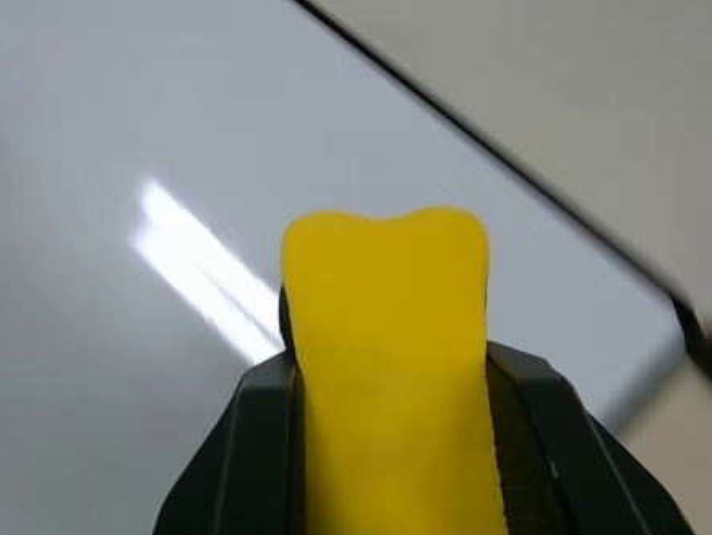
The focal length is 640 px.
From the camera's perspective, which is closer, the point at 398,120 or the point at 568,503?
the point at 568,503

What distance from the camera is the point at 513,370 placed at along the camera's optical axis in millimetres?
85

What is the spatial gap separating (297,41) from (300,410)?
0.576 ft

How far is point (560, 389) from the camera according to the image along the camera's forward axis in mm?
80

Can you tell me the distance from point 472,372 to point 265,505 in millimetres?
39

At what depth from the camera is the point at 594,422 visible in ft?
0.244

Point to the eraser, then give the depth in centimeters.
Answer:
(391, 443), 8.5 centimeters

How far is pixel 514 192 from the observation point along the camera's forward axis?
0.206m

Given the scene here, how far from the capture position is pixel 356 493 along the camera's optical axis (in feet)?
0.267

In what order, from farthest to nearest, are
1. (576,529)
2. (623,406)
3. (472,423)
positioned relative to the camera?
(623,406)
(472,423)
(576,529)

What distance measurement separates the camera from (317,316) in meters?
0.092

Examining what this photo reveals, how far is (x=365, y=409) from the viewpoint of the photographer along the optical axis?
86 millimetres

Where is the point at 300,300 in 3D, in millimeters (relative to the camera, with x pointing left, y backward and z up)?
(8, -94, -5)

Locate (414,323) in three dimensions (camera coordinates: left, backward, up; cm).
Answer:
(-0.8, -9.3, -0.8)

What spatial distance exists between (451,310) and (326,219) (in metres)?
0.025

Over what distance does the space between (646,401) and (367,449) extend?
0.423 ft

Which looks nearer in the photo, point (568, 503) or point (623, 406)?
point (568, 503)

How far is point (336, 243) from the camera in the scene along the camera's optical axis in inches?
3.95
